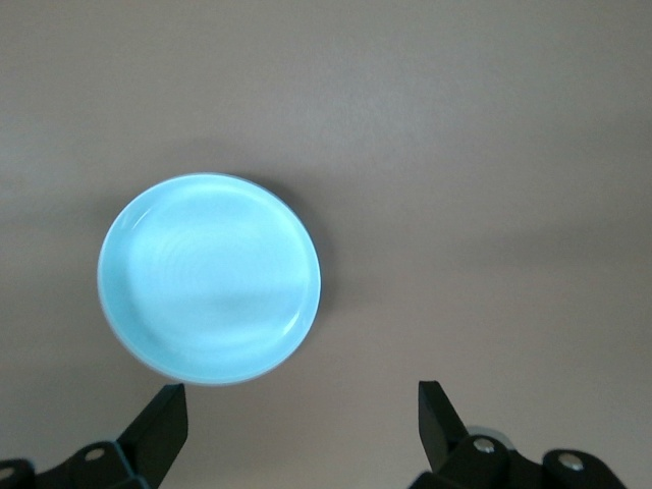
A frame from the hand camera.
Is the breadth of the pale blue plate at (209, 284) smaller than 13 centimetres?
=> no
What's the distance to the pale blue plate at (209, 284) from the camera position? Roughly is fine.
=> 35 centimetres
